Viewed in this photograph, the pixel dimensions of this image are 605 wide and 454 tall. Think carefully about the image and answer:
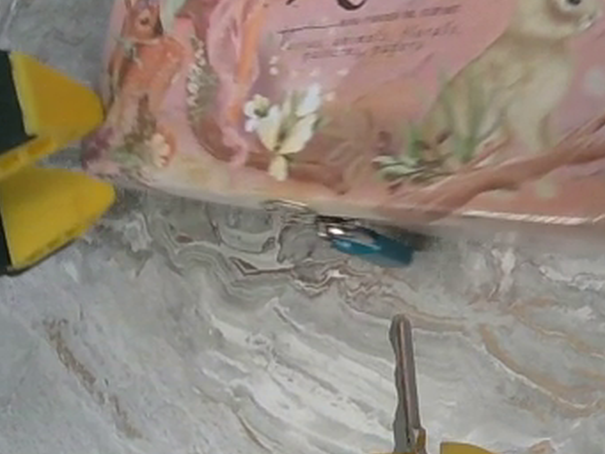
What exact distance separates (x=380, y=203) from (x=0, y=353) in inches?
15.19

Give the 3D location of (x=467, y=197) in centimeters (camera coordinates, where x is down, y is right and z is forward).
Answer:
(-0.8, 4.3, 17.8)

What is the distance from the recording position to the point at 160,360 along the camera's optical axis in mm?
386

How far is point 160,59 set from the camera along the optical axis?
0.29 metres

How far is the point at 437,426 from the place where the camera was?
10.50 inches

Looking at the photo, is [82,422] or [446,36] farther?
[82,422]

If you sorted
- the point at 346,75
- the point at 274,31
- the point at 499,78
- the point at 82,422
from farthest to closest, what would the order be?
the point at 82,422
the point at 274,31
the point at 346,75
the point at 499,78

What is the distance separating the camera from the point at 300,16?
233mm

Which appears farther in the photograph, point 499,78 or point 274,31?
point 274,31

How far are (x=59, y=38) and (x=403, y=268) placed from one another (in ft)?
1.17

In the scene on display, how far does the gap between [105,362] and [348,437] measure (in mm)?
182

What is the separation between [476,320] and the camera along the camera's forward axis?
26.4 cm

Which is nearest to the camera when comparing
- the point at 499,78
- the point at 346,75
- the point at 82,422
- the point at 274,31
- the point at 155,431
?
the point at 499,78

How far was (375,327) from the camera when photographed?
29.6 cm

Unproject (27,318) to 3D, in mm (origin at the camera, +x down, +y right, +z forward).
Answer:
(60, -177, 485)

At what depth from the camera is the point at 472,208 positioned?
0.577ft

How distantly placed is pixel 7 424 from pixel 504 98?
0.42 meters

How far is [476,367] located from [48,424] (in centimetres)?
29.4

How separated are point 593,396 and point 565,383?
0.036ft

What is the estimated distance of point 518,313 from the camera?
252mm

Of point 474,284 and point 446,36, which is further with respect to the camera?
point 474,284

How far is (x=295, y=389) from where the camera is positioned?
32.0cm

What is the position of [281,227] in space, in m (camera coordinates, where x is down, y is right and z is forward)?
(0.000, -0.009, 0.344)
